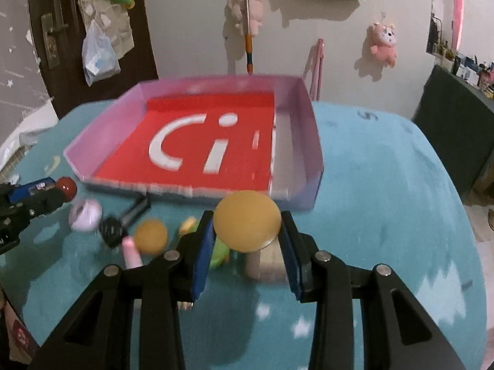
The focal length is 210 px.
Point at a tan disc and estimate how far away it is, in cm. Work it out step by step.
Pixel: (246, 217)
Edge pixels: (223, 242), (270, 198)
Apparent span = sqrt((270 - 223)^2 + (242 - 198)^2) = 64 px
True span ≈ 3.6 cm
Distance = focal length * true span / apparent span = 210 * 3.6 / 64 = 11.8 cm
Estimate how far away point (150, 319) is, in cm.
4.5
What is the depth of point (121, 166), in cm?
27.4
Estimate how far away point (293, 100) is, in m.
0.35
